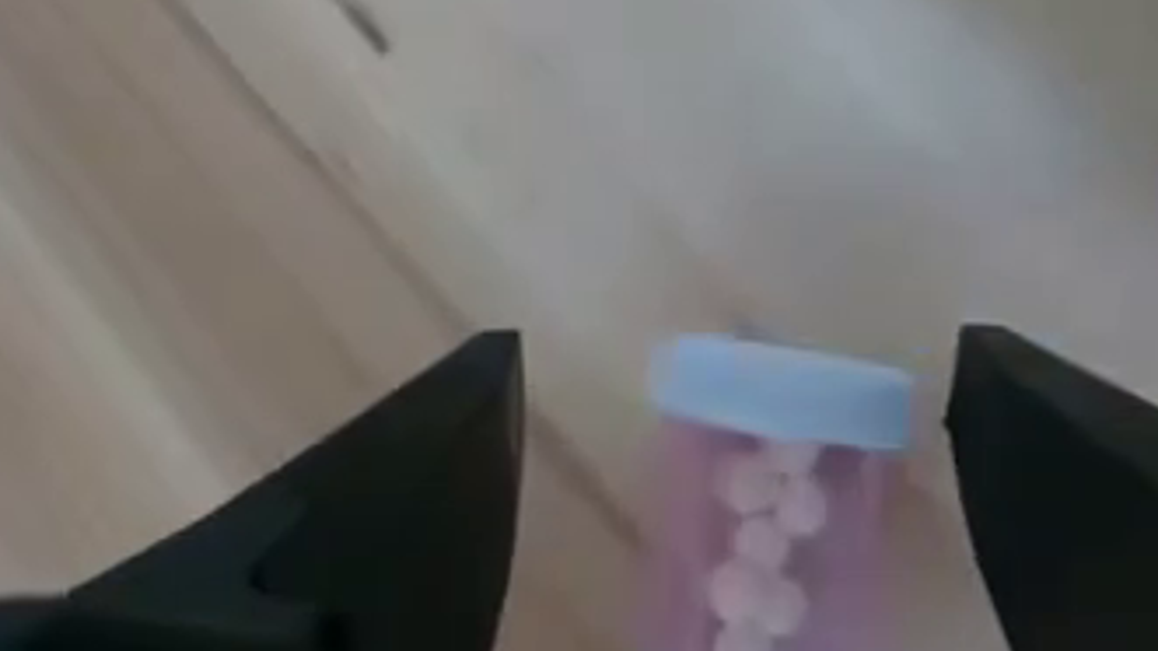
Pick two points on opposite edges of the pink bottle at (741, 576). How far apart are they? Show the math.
Physical size ~ 2.5 cm
Opposite edges: (652, 570), (875, 586)
Size in the image = sqrt((875 - 652)**2 + (586 - 570)**2) = 224 px
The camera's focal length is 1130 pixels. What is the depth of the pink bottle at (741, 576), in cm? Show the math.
Depth = focal length * physical size / size in the image = 1130 * 2.5 / 224 = 12.6 cm
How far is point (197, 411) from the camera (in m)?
0.139
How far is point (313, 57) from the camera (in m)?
0.142
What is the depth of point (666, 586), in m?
0.130
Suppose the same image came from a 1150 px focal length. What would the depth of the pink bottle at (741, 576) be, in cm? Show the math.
Depth = focal length * physical size / size in the image = 1150 * 2.5 / 224 = 12.8 cm
